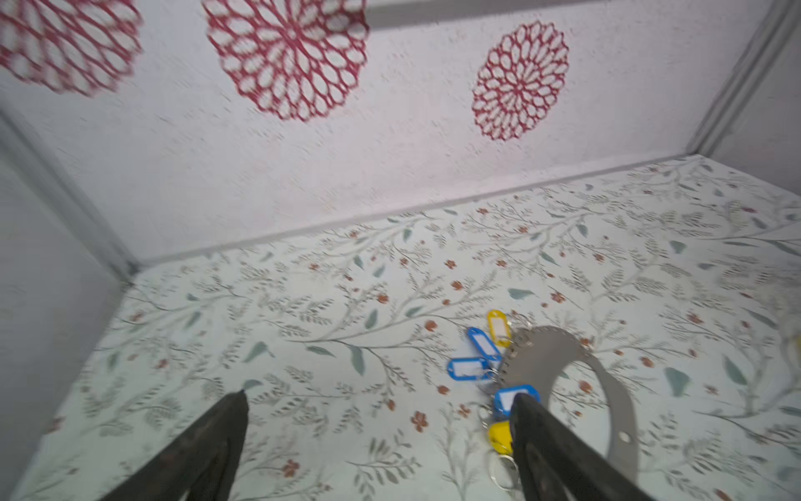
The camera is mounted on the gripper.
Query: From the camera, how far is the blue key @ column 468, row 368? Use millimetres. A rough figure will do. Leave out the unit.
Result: 314
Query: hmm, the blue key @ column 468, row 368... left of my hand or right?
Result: right
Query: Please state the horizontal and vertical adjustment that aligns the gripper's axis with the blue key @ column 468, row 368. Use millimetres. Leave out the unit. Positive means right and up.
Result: 106, -165
